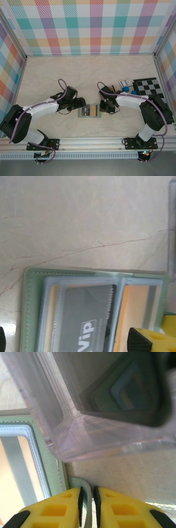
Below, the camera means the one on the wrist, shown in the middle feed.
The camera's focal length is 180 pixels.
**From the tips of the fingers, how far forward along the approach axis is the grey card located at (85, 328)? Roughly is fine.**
4 cm

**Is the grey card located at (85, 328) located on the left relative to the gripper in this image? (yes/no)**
No

